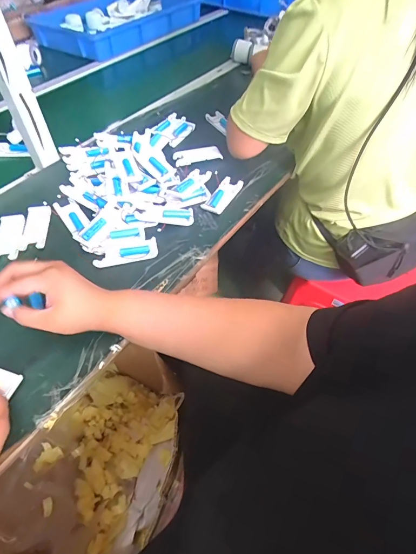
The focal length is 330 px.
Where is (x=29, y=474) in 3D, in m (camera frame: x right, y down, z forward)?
(-0.365, 0.404, 0.681)

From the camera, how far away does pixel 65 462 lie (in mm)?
735

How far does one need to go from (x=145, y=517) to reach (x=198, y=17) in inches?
68.26

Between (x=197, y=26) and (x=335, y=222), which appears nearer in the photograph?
(x=335, y=222)

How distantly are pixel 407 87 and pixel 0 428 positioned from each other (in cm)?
71.5

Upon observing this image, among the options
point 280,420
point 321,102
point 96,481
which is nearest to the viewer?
point 280,420

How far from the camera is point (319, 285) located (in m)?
0.87

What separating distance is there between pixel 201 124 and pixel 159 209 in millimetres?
345

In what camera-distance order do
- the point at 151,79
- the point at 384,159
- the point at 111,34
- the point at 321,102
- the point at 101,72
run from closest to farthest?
the point at 321,102 → the point at 384,159 → the point at 111,34 → the point at 101,72 → the point at 151,79

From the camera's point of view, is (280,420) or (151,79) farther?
(151,79)

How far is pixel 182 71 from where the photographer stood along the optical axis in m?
1.41

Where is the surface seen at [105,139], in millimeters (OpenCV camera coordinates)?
(-232, -312, 752)

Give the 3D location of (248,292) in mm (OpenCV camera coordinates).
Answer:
(177, 69, 1445)

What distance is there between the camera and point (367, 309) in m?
0.36

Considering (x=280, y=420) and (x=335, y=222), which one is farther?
(x=335, y=222)

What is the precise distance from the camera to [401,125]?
22.72 inches

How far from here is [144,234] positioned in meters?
0.59

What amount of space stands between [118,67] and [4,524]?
4.243 feet

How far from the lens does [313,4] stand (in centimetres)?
48.9

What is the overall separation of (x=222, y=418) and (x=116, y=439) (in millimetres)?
352

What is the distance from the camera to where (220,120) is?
822 mm

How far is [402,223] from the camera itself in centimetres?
67.4

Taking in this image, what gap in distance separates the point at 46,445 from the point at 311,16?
0.95 m
